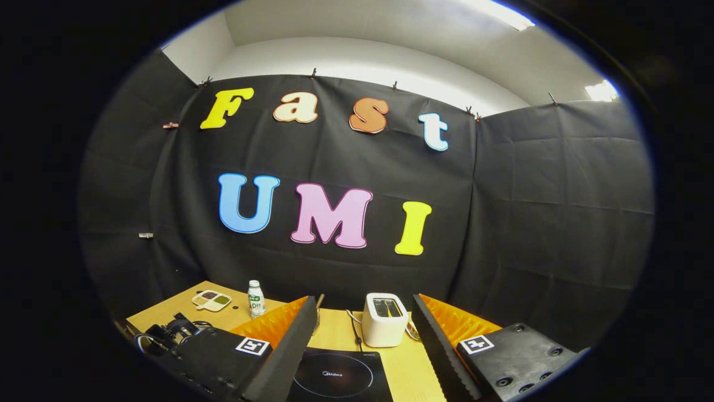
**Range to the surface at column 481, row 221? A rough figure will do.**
Approximately 101 cm

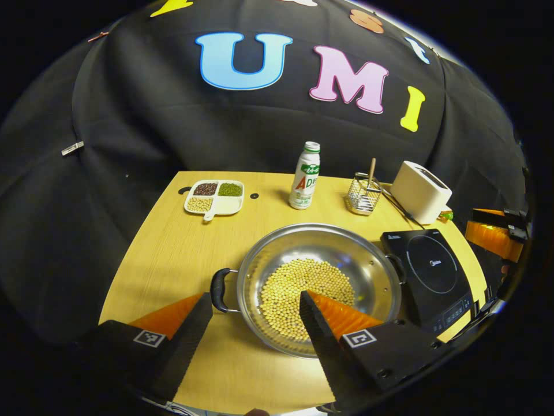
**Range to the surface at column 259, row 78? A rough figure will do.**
Approximately 48 cm

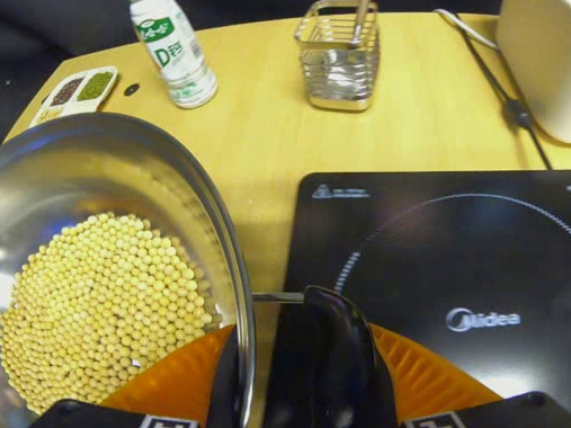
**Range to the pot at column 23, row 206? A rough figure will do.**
Approximately 22 cm

